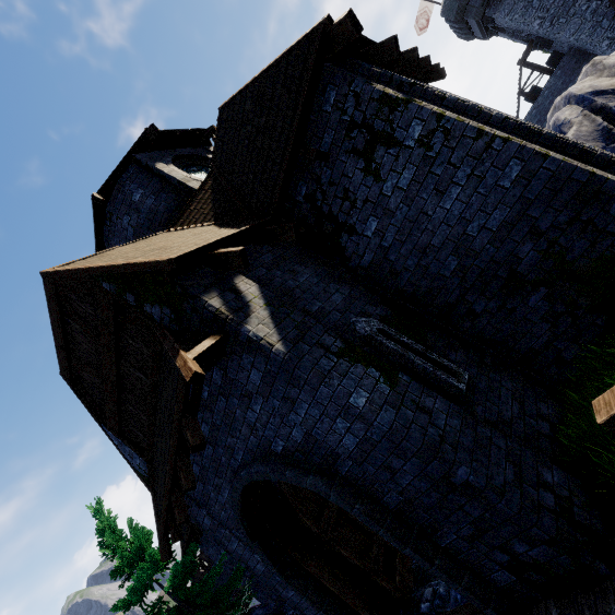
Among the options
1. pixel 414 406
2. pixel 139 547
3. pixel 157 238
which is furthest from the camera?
pixel 139 547

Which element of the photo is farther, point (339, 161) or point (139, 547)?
point (139, 547)

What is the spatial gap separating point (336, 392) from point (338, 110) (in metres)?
4.50

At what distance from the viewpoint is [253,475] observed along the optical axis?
5.50m

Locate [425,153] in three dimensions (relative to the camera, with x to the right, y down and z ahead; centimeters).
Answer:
(179, -235, 543)

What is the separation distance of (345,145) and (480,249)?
277 cm

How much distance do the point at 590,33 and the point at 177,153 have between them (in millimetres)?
32584

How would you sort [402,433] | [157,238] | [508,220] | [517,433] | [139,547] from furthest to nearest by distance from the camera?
[139,547]
[157,238]
[508,220]
[517,433]
[402,433]

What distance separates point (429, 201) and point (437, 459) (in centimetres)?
385

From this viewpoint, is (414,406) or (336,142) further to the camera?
(336,142)

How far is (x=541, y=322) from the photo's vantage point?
5.69 m

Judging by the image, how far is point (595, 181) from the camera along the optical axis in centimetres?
469

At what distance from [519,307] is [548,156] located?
2.23m

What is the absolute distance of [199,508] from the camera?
7.62m

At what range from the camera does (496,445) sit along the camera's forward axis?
14.1 feet

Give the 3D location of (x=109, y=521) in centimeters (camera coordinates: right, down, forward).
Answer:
(-820, 885, 1407)

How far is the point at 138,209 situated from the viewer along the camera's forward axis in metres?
9.83

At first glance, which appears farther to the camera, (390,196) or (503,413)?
(390,196)

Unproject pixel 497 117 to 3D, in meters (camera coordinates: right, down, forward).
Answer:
(2.81, -2.82, 5.32)

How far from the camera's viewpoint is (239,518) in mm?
6401

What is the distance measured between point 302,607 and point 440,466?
19.2ft

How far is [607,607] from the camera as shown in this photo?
3.37 meters

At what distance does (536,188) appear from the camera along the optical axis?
499 cm
